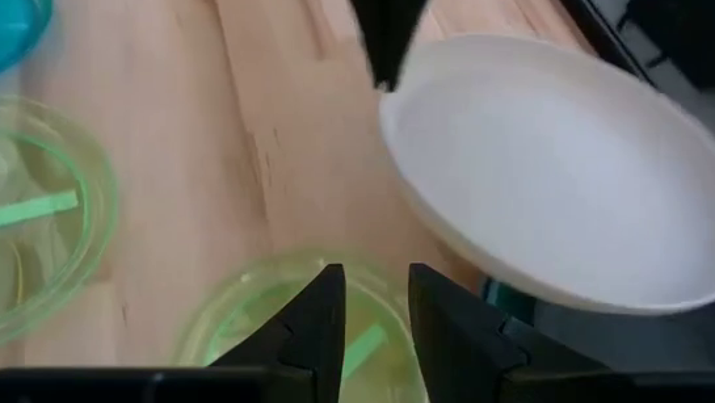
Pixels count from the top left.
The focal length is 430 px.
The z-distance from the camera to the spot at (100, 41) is thirty centimetres.
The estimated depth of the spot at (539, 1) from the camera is forty-nine centimetres.
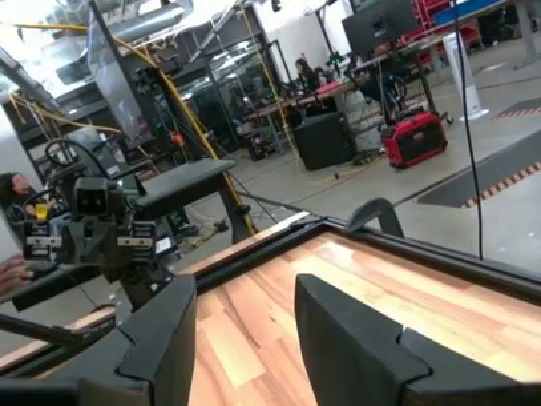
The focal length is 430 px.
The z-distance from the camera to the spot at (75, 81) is four hundred seventy-nine centimetres.
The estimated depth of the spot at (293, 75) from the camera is five hundred forty-four centimetres.
